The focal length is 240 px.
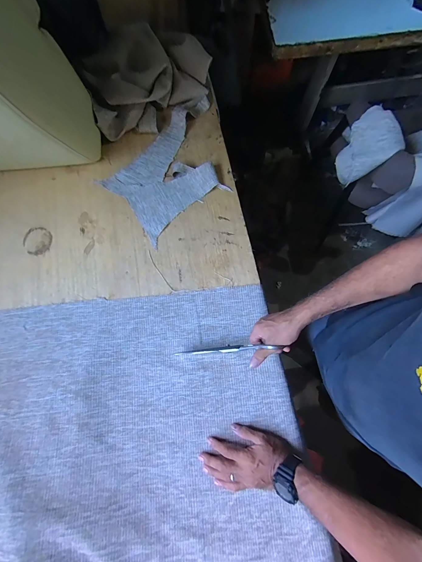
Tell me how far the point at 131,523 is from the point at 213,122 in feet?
3.190

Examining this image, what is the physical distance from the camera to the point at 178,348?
0.557 meters

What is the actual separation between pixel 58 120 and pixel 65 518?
2.720 ft

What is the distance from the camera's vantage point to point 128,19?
0.687 metres

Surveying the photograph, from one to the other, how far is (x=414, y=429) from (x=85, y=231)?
731 millimetres

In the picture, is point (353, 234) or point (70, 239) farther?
point (353, 234)

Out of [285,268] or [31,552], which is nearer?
[31,552]

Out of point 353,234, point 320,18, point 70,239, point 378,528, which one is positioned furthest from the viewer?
point 353,234

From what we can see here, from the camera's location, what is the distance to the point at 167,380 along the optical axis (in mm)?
543

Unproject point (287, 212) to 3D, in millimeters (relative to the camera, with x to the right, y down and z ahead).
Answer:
(483, -428, 1534)

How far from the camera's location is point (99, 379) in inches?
21.27

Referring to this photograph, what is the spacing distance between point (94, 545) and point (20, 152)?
0.869 metres

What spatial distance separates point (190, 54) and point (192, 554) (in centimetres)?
118.1

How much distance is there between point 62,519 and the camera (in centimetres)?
45.2

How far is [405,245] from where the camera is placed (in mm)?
370

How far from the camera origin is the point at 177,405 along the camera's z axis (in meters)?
0.532

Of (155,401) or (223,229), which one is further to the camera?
(223,229)

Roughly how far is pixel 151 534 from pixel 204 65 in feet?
3.686

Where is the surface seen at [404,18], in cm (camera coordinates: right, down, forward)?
(70.2, -94.8, 88.9)

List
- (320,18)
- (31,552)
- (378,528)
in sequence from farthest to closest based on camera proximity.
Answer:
(320,18) → (31,552) → (378,528)

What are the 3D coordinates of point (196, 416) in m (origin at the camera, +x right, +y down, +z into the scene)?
(-0.031, 0.297, 0.526)

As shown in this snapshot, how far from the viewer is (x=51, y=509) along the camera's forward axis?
17.91 inches

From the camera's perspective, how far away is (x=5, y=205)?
0.657m
